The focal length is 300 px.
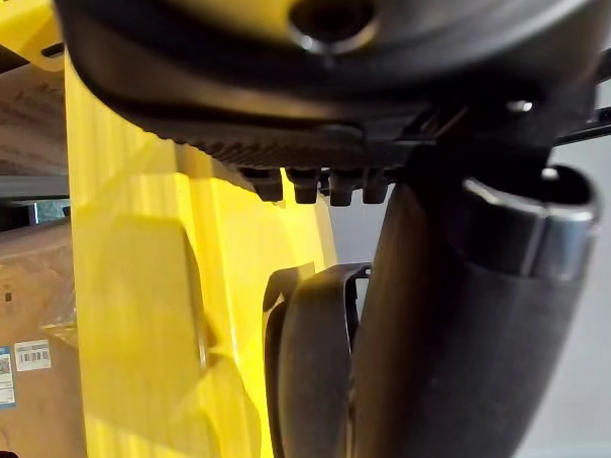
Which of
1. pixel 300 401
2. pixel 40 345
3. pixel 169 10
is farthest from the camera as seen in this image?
pixel 40 345

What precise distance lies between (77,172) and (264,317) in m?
0.088

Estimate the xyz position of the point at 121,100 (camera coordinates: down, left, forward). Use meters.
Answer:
(-0.021, 0.030, 0.052)

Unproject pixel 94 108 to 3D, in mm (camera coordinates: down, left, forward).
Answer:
(-41, 72, 107)

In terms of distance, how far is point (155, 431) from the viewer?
0.093 m

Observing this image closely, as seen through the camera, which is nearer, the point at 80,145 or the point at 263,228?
the point at 80,145

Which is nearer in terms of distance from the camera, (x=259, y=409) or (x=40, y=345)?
(x=259, y=409)

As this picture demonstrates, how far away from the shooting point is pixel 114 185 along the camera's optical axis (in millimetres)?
103

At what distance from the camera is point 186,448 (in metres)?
0.091

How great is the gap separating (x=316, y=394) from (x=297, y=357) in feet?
0.056

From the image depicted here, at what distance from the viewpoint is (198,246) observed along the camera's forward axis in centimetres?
10.3

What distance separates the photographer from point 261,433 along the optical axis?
12.0 centimetres

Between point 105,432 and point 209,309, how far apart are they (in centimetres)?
5.0

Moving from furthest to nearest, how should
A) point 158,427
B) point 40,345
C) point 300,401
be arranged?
1. point 40,345
2. point 300,401
3. point 158,427

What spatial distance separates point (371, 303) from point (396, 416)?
0.079ft

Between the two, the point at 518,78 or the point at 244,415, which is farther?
the point at 244,415

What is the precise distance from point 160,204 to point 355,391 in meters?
0.082

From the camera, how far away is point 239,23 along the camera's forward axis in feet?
0.144

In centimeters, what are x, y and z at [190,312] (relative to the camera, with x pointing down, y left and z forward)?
(2.6, 3.6, 9.5)

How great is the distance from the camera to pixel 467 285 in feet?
0.162

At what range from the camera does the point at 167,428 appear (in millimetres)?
93

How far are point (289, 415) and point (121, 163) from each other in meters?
0.118

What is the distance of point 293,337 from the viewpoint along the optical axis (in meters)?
0.136
